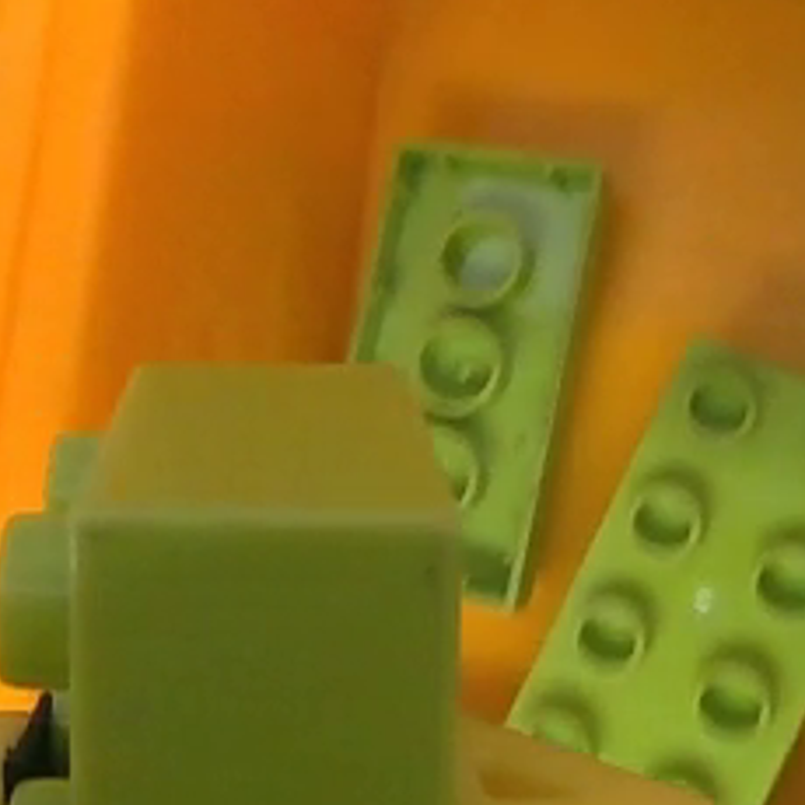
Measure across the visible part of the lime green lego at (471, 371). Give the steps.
Real span ≈ 3.2 cm
Opposite edges: (351, 349), (561, 388)
Span in pixels = √((561 - 351)² + (388 - 349)²) = 214 px
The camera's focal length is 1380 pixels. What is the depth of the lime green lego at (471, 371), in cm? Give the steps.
Distance from the camera = focal length × real span / span in pixels = 1380 × 3.2 / 214 = 20.6 cm
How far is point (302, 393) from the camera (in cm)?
8.7
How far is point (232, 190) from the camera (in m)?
0.182
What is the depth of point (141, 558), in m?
0.065
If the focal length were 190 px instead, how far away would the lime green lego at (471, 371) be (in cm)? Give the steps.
Distance from the camera = focal length × real span / span in pixels = 190 × 3.2 / 214 = 2.8 cm
